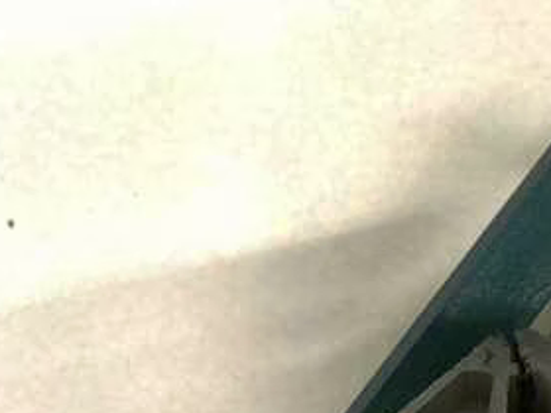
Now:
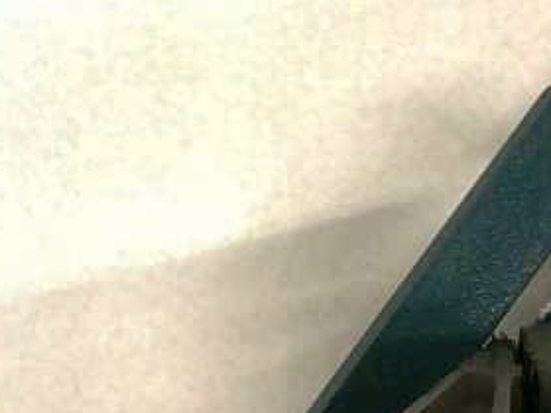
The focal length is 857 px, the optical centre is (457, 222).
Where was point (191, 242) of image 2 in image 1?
[240, 243]
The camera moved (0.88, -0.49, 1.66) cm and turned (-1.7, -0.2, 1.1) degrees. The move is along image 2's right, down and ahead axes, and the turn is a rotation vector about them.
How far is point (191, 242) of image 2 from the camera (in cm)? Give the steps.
In image 1: (240, 243)
Lens distortion: small
Corrected for the turn = (240, 243) rotated by (1.7, 0.2, -1.1) degrees = (243, 222)
Parallax in x = 243 - 191 = 52 px
Pixels from centre = 243 - 457 = -214 px
Depth = (focal length * move right - pixels from centre * move ahead) / parallax = (857 * 0.88 - (-214) * 1.66) / 52 = (754.16 - (-355.24)) / 52 = 1109.4 / 52 = 21.3 cm
